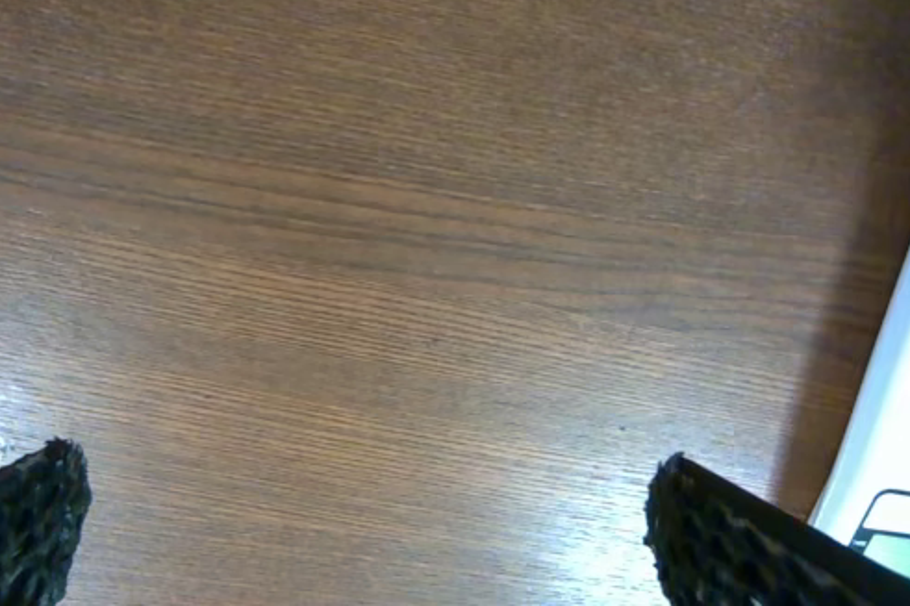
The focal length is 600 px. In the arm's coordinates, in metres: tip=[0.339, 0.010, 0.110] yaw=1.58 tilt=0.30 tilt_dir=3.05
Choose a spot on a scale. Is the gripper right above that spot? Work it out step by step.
Scale: pixel (894, 501)
Spot straight below the gripper: (366, 317)
Offset right in the picture ≈ 0.188 m
Offset up in the picture ≈ -0.063 m
Picture right, in the arm's axes = (cos(yaw), sin(yaw)) = (cos(1.58), sin(1.58)) = (-0.009, 1.000)
Picture up, in the arm's axes = (-sin(yaw), cos(yaw)) = (-1.000, -0.009)
Move = offset right × picture right + offset up × picture up = 0.188 × (-0.009, 1.000) + (-0.063) × (-1.000, -0.009) = (0.061, 0.189) m
New position = tip + move = (0.339, 0.010) + (0.061, 0.189) = (0.400, 0.199) m
Length of the move = √(0.061² + 0.189²) = 0.199 m
Lined up (within 0.02 m)? 0.199 ≥ 0.02, so no
